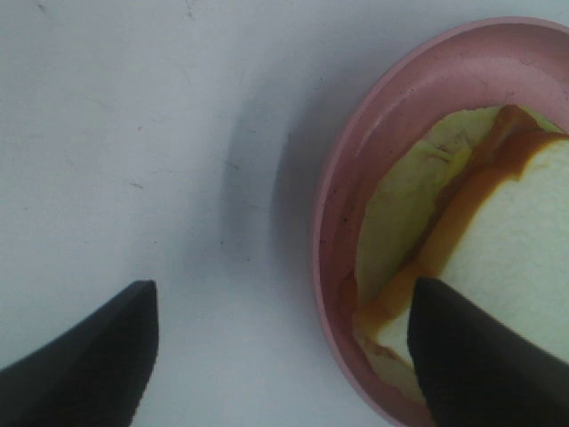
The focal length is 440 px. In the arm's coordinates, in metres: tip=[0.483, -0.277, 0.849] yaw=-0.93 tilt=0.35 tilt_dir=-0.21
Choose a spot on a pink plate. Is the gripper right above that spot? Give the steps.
Pink plate: pixel (332, 222)
Going straight down, the gripper lands at: (228, 235)
Offset right in the picture ~ 0.050 m
Offset up in the picture ~ 0.005 m
Picture right, in the arm's axes = (cos(yaw), sin(yaw)) = (cos(-0.93), sin(-0.93)) = (0.598, -0.802)
Picture up, in the arm's axes = (-sin(yaw), cos(yaw)) = (0.802, 0.598)
Move = offset right * picture right + offset up * picture up = 0.050 * (0.598, -0.802) + 0.005 * (0.802, 0.598) = (0.034, -0.037) m
Target = tip + move = (0.483, -0.277) + (0.034, -0.037) = (0.517, -0.314) m
Distance to move = sqrt(0.034**2 + (-0.037)**2) = 0.050 m
Lined up (within 0.02 m)? 0.050 >= 0.02, so no
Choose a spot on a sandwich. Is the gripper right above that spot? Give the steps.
Sandwich: pixel (502, 259)
Going straight down, the gripper lands at: (228, 235)
Offset right in the picture ~ 0.108 m
Offset up in the picture ~ -0.004 m
Picture right, in the arm's axes = (cos(yaw), sin(yaw)) = (cos(-0.93), sin(-0.93)) = (0.598, -0.802)
Picture up, in the arm's axes = (-sin(yaw), cos(yaw)) = (0.802, 0.598)
Move = offset right * picture right + offset up * picture up = 0.108 * (0.598, -0.802) + (-0.004) * (0.802, 0.598) = (0.061, -0.089) m
Target = tip + move = (0.483, -0.277) + (0.061, -0.089) = (0.544, -0.366) m
Distance to move = sqrt(0.061**2 + (-0.089)**2) = 0.108 m
Lined up (within 0.02 m)? 0.108 >= 0.02, so no
